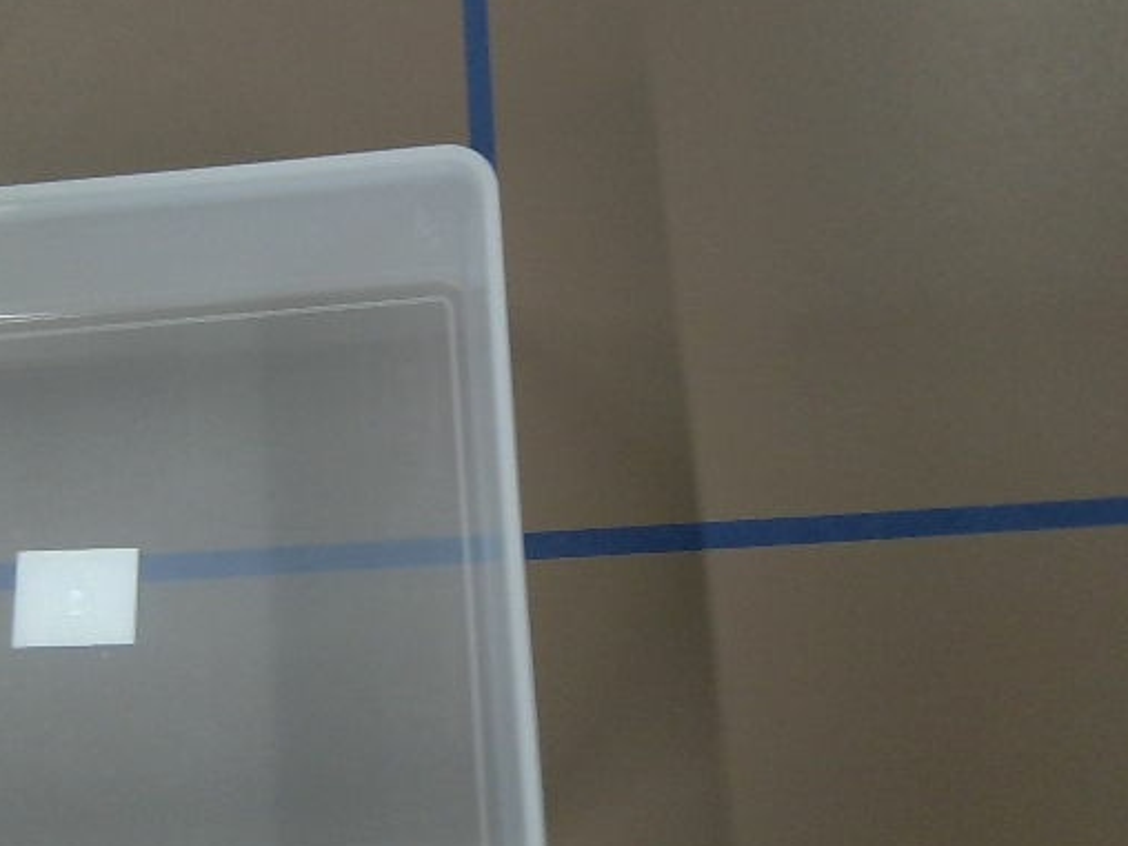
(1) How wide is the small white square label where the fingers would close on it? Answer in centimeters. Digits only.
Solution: 4.5
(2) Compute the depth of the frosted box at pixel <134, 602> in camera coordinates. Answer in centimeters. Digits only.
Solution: 38.2
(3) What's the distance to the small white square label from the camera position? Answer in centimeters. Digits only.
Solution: 38.4
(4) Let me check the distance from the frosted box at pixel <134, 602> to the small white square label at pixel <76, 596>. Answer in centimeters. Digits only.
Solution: 2.2
